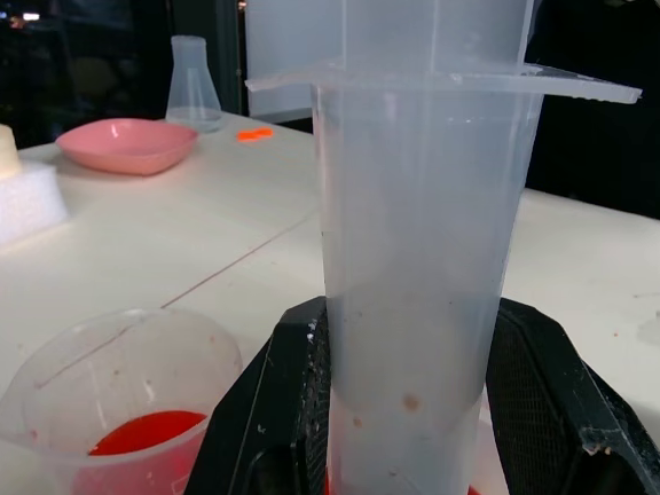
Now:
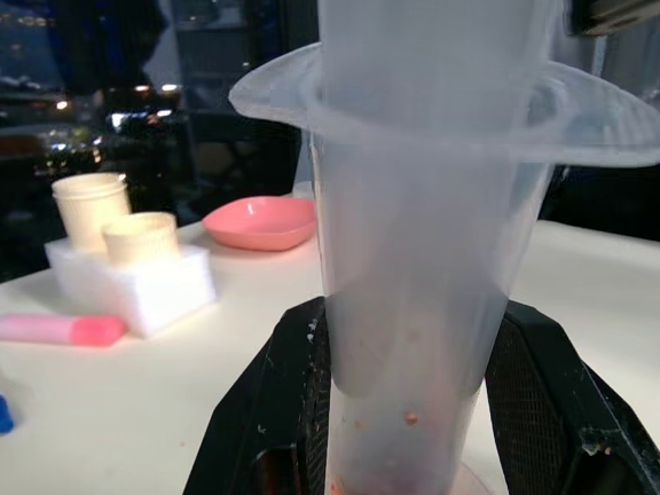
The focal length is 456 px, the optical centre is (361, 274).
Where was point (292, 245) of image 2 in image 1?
[159, 172]
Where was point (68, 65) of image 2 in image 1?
out of view
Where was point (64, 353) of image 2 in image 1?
out of view
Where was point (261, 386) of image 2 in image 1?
on the gripper
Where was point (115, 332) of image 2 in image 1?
out of view
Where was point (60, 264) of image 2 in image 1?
out of view
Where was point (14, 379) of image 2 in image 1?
out of view
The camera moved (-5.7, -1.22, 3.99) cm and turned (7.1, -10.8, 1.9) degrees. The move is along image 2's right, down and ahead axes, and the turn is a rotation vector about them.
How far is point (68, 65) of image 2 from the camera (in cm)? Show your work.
Match in image 1: out of view, so can't triangulate
Depth ≈ 84.9 cm
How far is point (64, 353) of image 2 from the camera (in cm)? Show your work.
Match in image 1: out of view, so can't triangulate
Depth ≈ 36.9 cm
